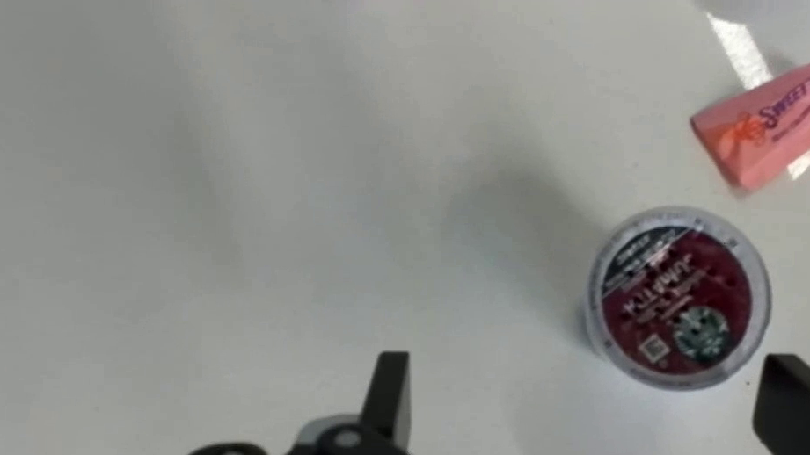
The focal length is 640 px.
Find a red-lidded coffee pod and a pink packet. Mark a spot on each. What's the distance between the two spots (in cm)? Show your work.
Red-lidded coffee pod: at (680, 293), depth ≈ 17.8 cm
Pink packet: at (758, 128), depth ≈ 22.0 cm
Gap in the image plane ≈ 7.1 cm
Depth gap = 22.0 - 17.8 = 4.2 cm
Total distance = sqrt(gap in the image plane^2 + depth gap^2) = sqrt(7.1^2 + 4.2^2) = 8.2 cm
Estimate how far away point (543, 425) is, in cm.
21.7
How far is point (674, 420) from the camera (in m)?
0.216
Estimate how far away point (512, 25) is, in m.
0.237
